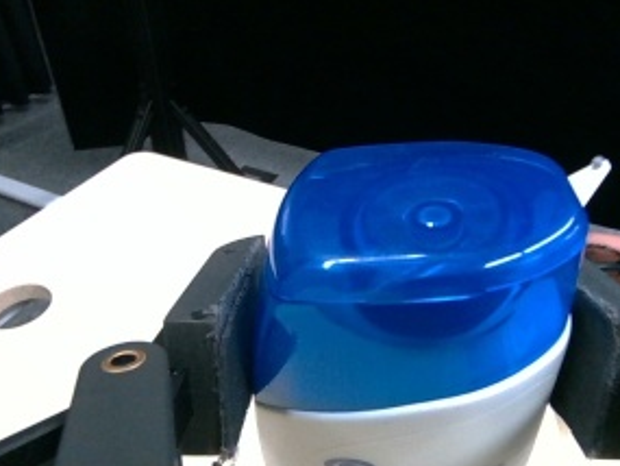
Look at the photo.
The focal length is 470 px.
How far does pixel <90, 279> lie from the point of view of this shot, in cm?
42.5 centimeters
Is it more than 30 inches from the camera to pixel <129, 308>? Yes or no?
no
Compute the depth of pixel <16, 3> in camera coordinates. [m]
1.895 meters
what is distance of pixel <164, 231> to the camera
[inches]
18.8 inches
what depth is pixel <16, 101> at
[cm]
205.0 centimeters
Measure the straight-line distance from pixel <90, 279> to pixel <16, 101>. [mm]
2001 millimeters
